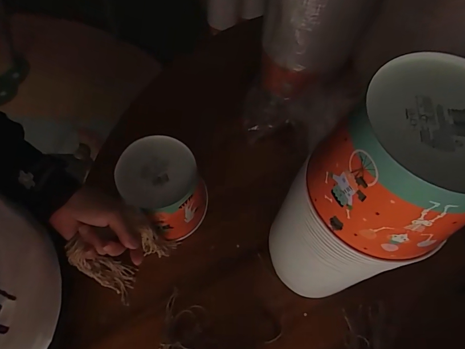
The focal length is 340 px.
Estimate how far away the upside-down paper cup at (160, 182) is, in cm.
58.4
